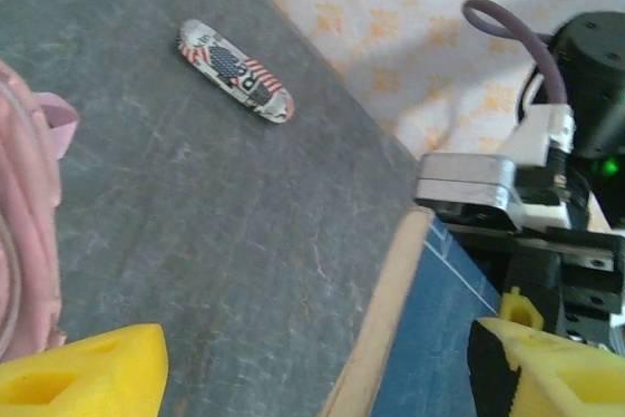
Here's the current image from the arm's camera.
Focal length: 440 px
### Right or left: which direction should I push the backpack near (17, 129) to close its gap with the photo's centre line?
right

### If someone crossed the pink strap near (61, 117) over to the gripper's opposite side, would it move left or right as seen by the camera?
right

